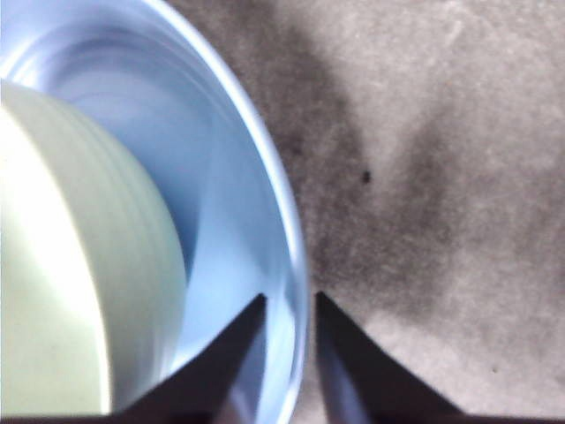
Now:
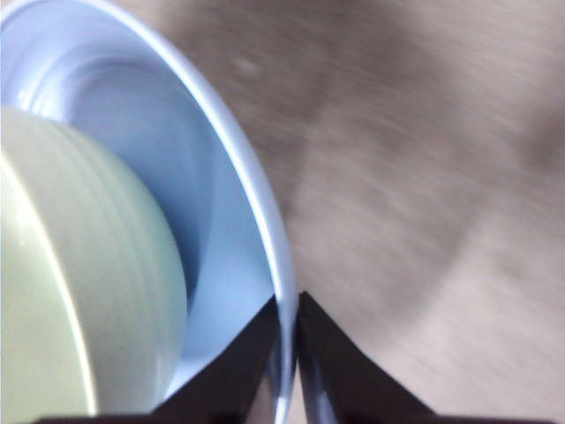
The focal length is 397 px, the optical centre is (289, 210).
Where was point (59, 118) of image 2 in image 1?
out of view
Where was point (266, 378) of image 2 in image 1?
on the gripper
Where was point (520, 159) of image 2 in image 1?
[291, 12]
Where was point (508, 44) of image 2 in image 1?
out of view
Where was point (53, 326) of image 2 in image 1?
out of view
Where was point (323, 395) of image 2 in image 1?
on the gripper
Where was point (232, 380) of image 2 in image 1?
on the gripper
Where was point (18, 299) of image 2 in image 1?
out of view
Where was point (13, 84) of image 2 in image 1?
out of view
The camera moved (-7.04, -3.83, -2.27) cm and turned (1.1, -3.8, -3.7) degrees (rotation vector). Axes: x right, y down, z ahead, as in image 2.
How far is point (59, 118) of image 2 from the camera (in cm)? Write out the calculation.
Same point in image 1: out of view, so can't triangulate
Estimated depth ≈ 16.7 cm
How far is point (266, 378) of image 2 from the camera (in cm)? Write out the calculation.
Same point in image 1: it moves with the camera, so can't triangulate
Estimated depth ≈ 8.5 cm
